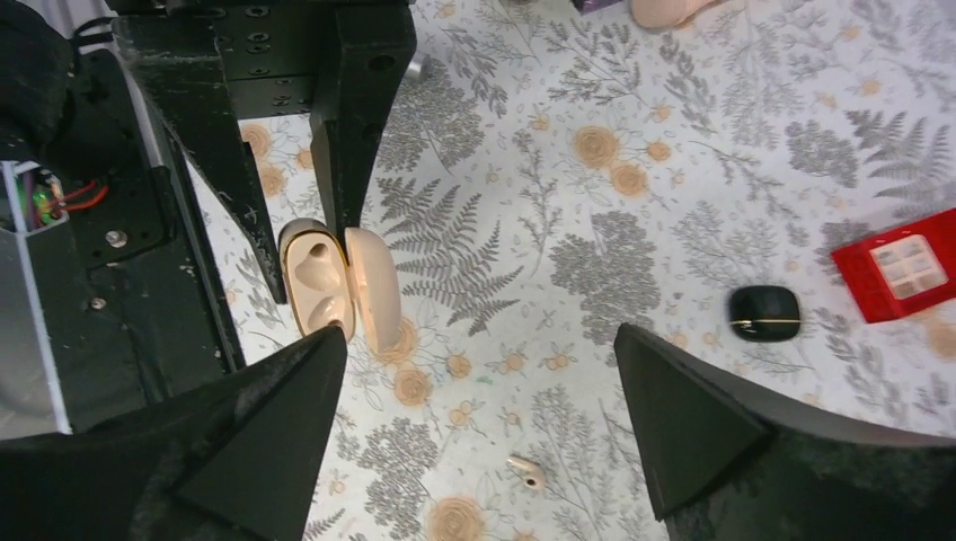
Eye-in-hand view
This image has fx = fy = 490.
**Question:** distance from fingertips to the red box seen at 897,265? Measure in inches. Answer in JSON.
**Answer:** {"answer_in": 16.7}

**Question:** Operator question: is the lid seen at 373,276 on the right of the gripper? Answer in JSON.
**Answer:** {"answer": false}

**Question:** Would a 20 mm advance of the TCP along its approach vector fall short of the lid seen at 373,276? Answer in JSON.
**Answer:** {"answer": true}

